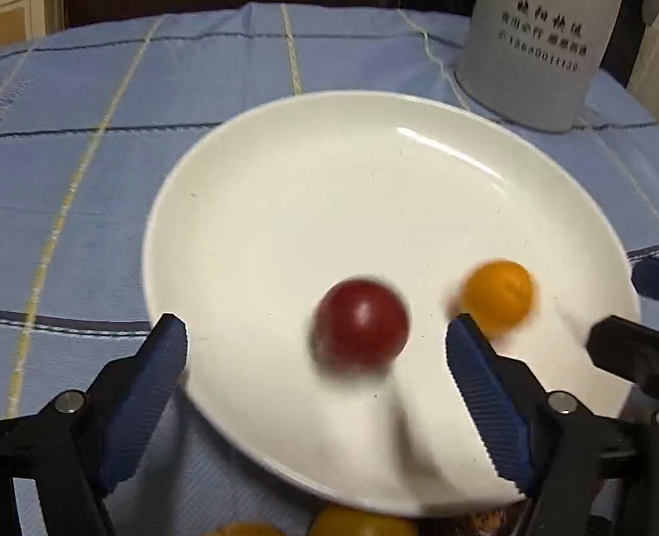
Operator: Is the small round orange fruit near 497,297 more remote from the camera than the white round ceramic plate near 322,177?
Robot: no
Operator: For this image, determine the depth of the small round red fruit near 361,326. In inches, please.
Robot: 5.8
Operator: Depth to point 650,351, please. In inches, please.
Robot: 3.6
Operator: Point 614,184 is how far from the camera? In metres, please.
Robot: 0.297
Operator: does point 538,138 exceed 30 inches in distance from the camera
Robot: no
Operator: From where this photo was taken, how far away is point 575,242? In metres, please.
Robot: 0.219
